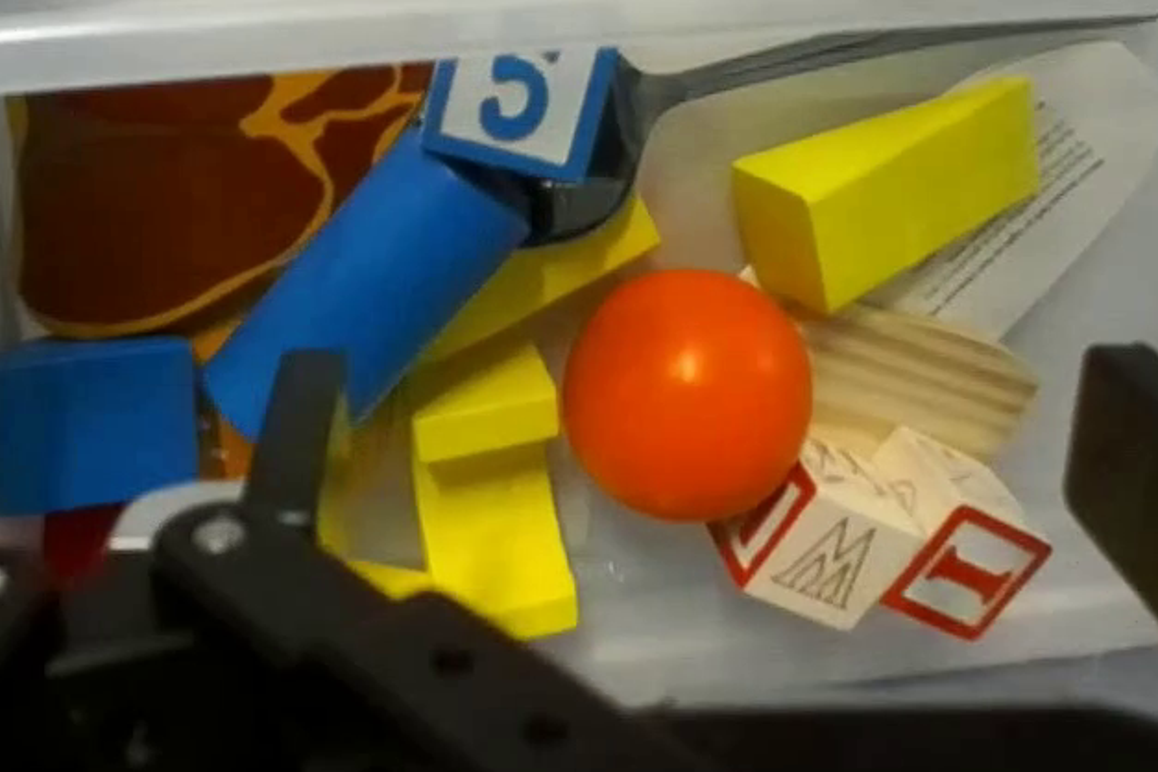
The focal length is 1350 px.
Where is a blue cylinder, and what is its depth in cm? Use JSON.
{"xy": [422, 233], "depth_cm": 23.2}
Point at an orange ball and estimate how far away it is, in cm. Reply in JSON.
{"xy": [691, 362], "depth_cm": 26.1}
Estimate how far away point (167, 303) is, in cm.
25.0
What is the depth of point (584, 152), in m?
0.229
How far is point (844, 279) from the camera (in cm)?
27.5
